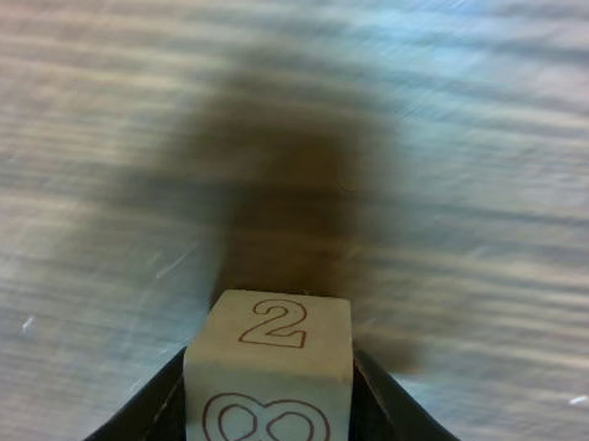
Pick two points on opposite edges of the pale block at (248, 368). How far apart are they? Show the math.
Physical span ≈ 3.0 cm
Endpoints: (184, 368), (352, 368)
Span in the image = 352 - 184 = 168 px
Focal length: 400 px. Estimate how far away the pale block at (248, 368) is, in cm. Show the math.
Depth = focal length × physical span / span in the image = 400 × 3.0 / 168 = 7.1 cm
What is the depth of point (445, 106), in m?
0.087
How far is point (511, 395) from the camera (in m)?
0.098
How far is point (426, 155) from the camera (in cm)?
8.9
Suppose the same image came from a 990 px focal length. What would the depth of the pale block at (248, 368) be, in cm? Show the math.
Depth = focal length × physical span / span in the image = 990 × 3.0 / 168 = 17.7 cm
